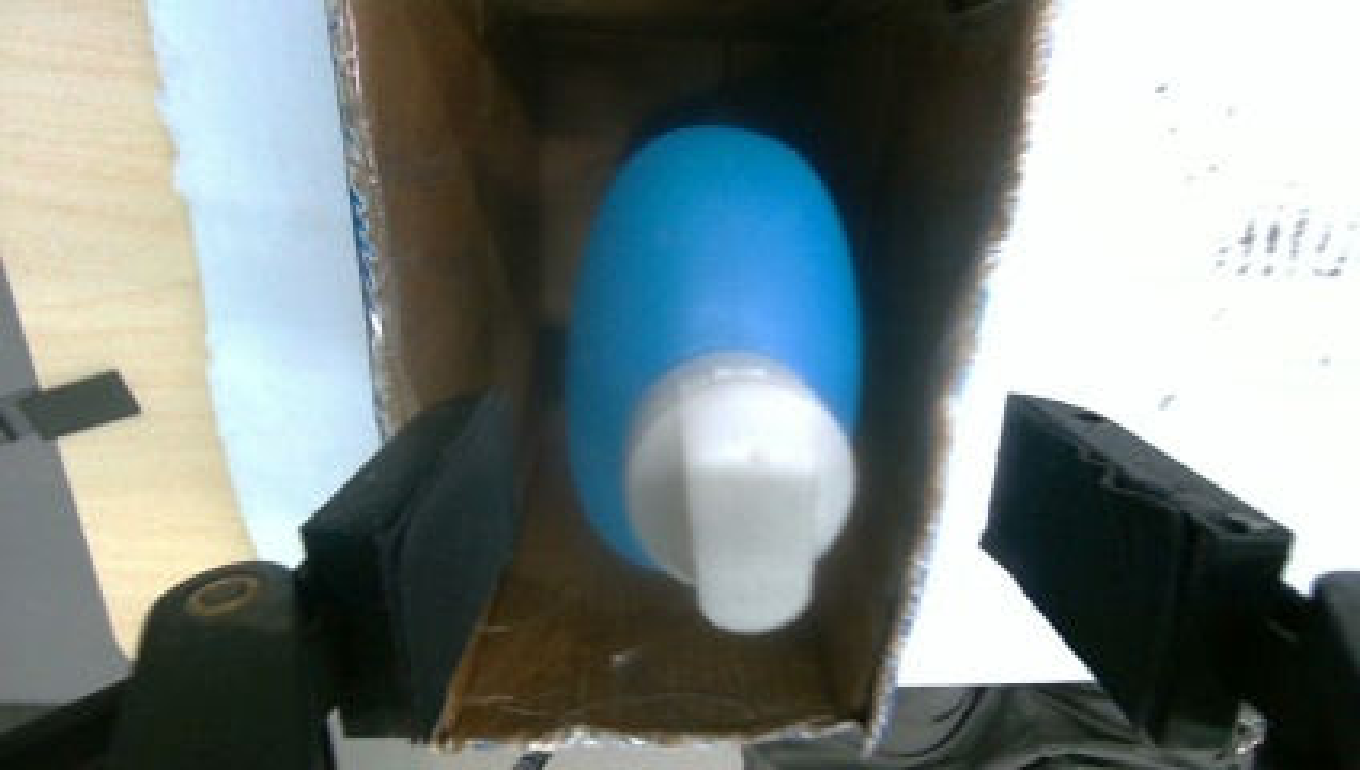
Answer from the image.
> What is the direct line distance between the cardboard box at (588, 624) and the bottle at (716, 312)? Round it.
11 cm
> Does the white cap have a width larger than 2 cm? (yes/no)
yes
> Which one is more distant from the lens: the cardboard box or the white cap?
the cardboard box
> Please report the distance between the lens and the bottle. Round it.
11 cm
